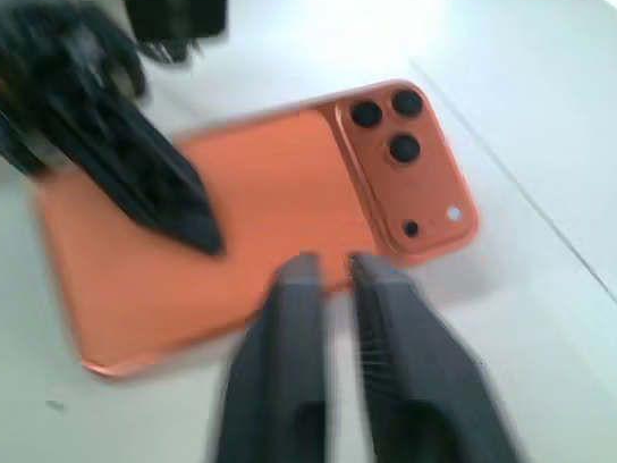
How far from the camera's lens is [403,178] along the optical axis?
0.610 ft

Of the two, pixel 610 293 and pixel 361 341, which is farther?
pixel 610 293

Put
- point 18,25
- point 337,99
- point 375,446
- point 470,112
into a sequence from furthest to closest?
point 470,112
point 337,99
point 18,25
point 375,446

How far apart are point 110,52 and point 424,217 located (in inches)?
5.32

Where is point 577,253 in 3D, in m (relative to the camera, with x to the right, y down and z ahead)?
(0.147, 0.012, 0.247)

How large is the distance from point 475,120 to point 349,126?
17.9 cm

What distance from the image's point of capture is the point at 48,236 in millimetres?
147

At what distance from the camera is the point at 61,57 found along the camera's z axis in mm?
144

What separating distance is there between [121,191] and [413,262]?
0.114m

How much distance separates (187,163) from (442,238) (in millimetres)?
105

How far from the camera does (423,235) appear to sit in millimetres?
183

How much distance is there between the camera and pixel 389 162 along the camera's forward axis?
0.186 metres

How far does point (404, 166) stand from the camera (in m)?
0.187

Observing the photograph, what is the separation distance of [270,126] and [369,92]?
46mm

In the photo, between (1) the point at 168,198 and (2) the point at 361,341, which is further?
(1) the point at 168,198

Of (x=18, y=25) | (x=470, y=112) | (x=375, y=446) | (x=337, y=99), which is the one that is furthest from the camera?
(x=470, y=112)

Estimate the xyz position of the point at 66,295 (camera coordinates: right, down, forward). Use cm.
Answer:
(-7.9, 2.1, 14.3)

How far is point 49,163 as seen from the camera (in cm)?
15.2

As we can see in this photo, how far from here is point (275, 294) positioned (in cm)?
7.6

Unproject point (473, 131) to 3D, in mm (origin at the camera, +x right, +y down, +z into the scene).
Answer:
(115, -70, 316)

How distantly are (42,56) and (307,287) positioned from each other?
4.93 inches

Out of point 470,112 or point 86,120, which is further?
point 470,112

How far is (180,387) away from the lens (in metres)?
0.156
